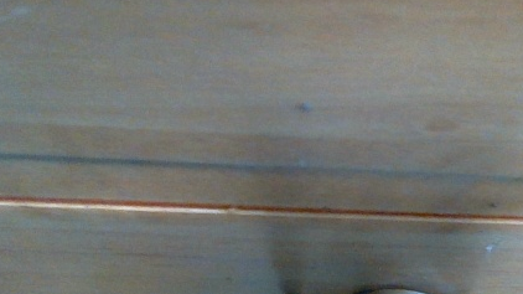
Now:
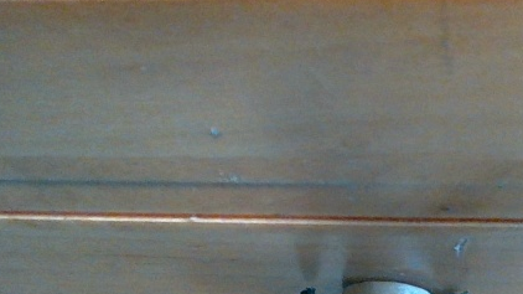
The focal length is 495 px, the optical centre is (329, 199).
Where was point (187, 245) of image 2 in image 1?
moved
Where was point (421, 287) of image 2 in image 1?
moved
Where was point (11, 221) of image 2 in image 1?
moved
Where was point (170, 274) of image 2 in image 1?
moved
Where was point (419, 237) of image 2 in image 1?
moved
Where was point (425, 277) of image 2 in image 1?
moved
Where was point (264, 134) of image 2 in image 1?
moved
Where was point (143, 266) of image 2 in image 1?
moved
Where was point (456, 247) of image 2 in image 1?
moved
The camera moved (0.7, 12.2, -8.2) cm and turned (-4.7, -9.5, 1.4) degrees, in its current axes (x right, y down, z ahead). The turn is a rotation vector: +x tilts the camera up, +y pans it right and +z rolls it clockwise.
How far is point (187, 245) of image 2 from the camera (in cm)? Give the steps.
Match in image 1: it moved, so can't triangulate
Depth by eye ≈ 7.7 cm
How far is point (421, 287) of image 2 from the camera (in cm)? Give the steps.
Match in image 1: it moved, so can't triangulate
Depth by eye ≈ 9.3 cm
